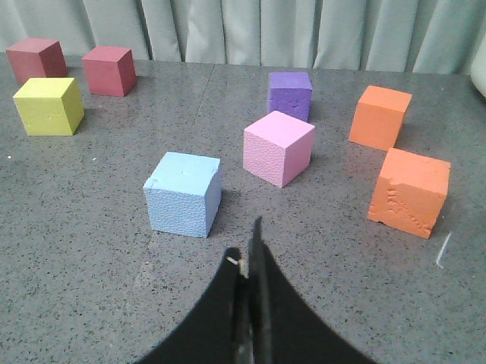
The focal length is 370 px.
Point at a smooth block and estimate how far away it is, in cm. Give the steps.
Location: (380, 113)
Opposite edges: (370, 146), (388, 89)
Span in pixels = √((388 − 370)² + (146 − 89)²) = 60 px
True span ≈ 8.1 cm
Depth = focal length × true span / span in pixels = 370 × 8.1 / 60 = 50.0 cm
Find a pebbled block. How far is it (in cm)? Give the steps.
Location: (183, 189)
Opposite edges: (176, 233), (187, 153)
Span in pixels = √((187 − 176)² + (233 − 153)²) = 81 px
True span ≈ 8.3 cm
Depth = focal length × true span / span in pixels = 370 × 8.3 / 81 = 37.9 cm
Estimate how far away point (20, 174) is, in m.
0.459
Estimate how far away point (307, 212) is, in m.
0.413
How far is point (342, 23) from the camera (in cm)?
67.6
